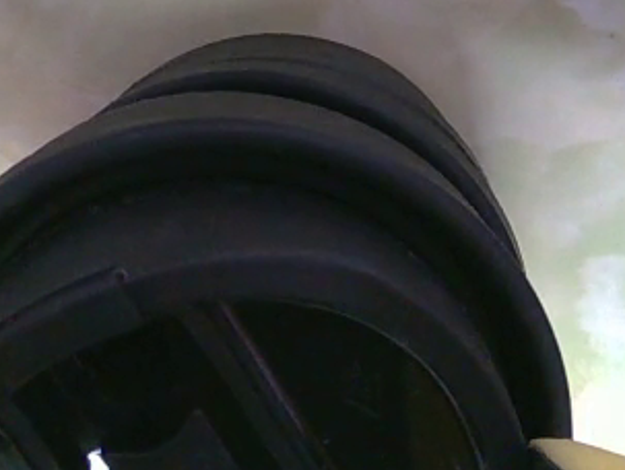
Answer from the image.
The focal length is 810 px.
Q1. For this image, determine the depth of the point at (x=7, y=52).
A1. The z-distance from the camera to the point at (x=7, y=52) is 0.166 metres.

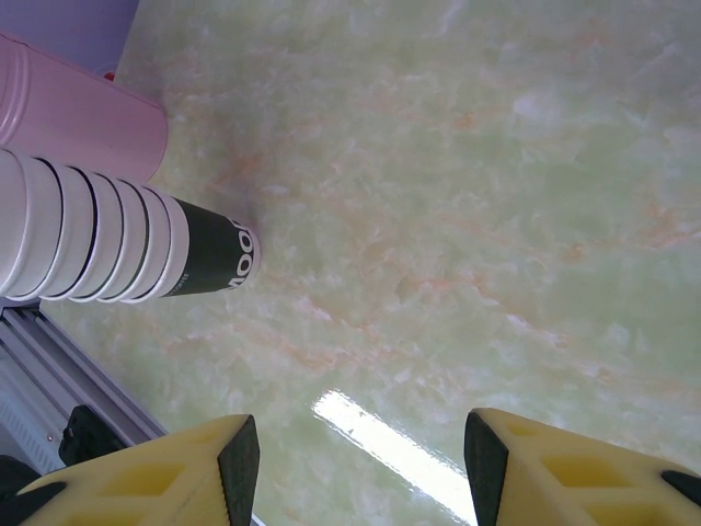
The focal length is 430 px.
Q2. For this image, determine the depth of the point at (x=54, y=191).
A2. The z-distance from the camera to the point at (x=54, y=191) is 0.231 metres.

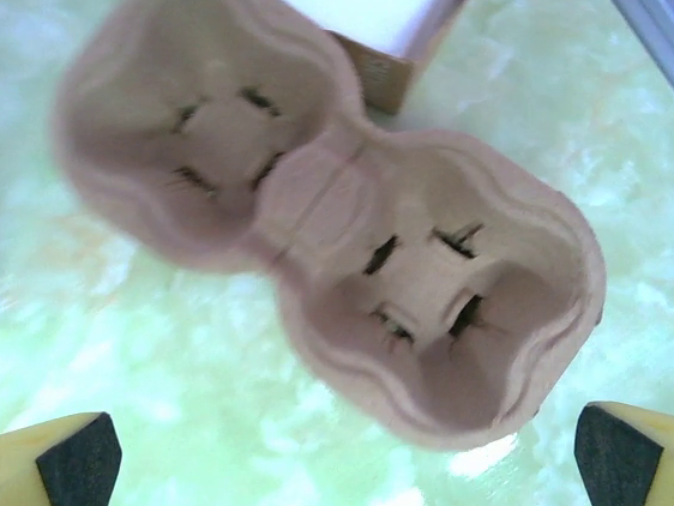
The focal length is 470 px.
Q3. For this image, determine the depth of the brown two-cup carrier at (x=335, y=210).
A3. The z-distance from the camera to the brown two-cup carrier at (x=335, y=210) is 0.168 metres.

